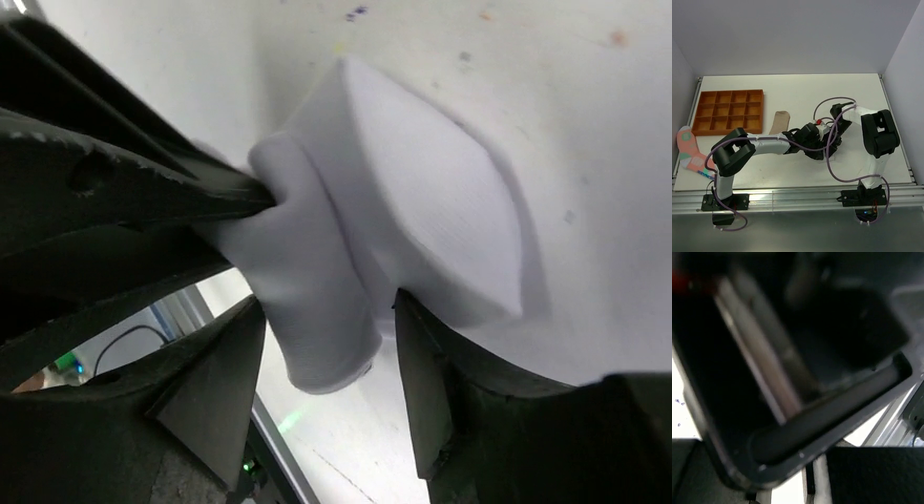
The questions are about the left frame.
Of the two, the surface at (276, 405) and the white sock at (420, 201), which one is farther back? the surface at (276, 405)
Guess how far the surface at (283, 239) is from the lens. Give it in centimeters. 12.4 centimeters
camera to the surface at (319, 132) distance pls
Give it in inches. 5.0 inches
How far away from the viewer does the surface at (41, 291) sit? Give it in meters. 0.079 meters
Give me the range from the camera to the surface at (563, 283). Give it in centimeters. 11.0 centimeters
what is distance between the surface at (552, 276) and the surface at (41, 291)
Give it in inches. 4.7 inches
